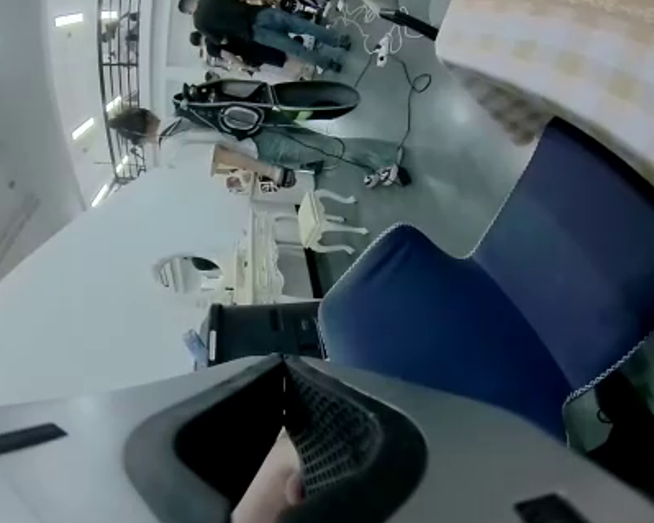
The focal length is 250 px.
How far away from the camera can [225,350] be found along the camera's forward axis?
1.010m

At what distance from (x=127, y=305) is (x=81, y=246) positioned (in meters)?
0.873

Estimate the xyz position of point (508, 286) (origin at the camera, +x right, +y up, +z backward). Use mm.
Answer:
(394, -59, -494)

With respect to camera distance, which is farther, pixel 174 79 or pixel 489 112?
pixel 174 79

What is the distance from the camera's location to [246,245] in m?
2.115

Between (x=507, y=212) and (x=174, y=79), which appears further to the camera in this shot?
(x=174, y=79)

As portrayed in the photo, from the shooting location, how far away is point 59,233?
5.243 feet

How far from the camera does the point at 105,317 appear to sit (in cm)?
143.9

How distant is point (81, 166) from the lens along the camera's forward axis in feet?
12.917

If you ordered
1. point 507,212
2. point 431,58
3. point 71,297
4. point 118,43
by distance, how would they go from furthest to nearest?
point 118,43 > point 71,297 > point 431,58 > point 507,212

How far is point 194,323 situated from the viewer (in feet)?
5.610

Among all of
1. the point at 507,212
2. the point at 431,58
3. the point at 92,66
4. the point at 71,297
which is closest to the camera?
the point at 507,212

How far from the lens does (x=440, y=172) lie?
1.193 meters

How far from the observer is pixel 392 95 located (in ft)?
4.906

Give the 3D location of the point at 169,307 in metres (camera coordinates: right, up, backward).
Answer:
(-1.223, -0.388, -1.712)

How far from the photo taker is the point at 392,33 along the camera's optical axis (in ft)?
4.630

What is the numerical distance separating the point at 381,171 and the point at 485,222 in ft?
2.536

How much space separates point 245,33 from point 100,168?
17.725 feet

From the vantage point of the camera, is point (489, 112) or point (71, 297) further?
point (71, 297)

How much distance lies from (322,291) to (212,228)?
4.240 feet

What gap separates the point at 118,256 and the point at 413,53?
283.0 centimetres

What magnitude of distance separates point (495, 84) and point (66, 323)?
2.541 metres

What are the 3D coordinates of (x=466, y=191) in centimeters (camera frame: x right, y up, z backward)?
(64.1, 30.5, -105.4)
